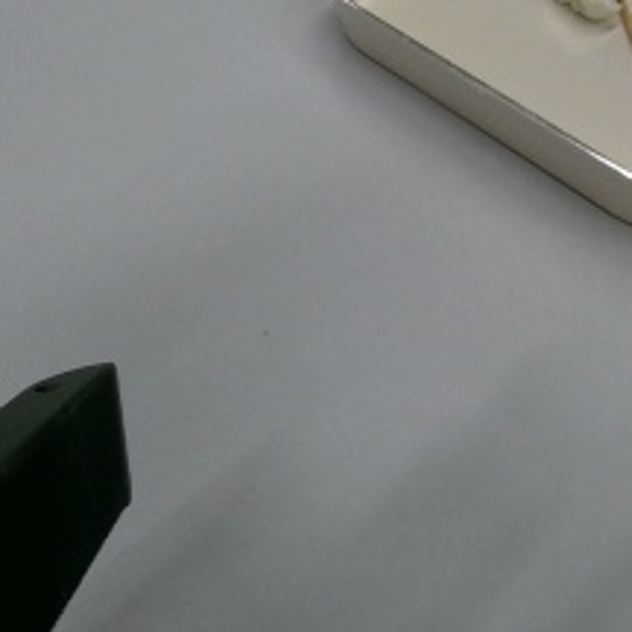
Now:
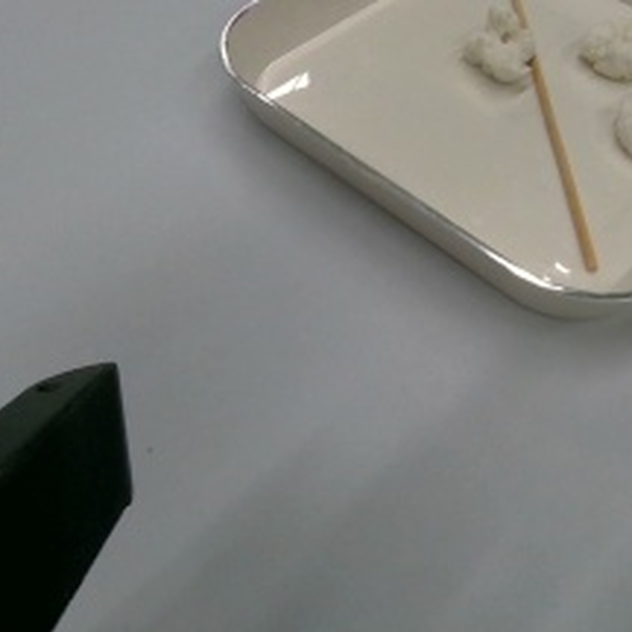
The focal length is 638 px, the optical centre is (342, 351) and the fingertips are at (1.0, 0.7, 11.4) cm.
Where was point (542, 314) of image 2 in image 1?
out of view
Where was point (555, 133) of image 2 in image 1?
out of view
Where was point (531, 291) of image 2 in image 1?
out of view
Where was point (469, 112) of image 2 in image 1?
[561, 46]
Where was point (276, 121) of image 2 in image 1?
[378, 40]
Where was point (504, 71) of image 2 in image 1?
[596, 7]
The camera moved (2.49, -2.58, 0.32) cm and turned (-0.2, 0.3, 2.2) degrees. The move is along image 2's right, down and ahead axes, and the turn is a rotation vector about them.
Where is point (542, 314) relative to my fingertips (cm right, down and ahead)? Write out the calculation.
In image 1: out of view, so can't triangulate
Depth ≈ 16.0 cm
Right of the camera = (x - centre x) * depth / focal length = (542 - 342) * 16.0 / 638 = 5.0 cm
Down from the camera = (y - centre y) * depth / focal length = (314 - 351) * 16.0 / 638 = -0.9 cm
Offset = (right, down, depth) - fingertips = (5.0, -0.9, 16.0) - (1.0, 0.7, 11.4) = (4.0, -1.6, 4.6) cm
Between the fingers? no
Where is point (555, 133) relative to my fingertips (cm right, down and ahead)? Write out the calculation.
In image 1: out of view, so can't triangulate
Depth ≈ 19.0 cm
Right of the camera = (x - centre x) * depth / focal length = (555 - 342) * 19.0 / 638 = 6.3 cm
Down from the camera = (y - centre y) * depth / focal length = (133 - 351) * 19.0 / 638 = -6.5 cm
Offset = (right, down, depth) - fingertips = (6.3, -6.5, 19.0) - (1.0, 0.7, 11.4) = (5.3, -7.2, 7.6) cm
Between the fingers? no
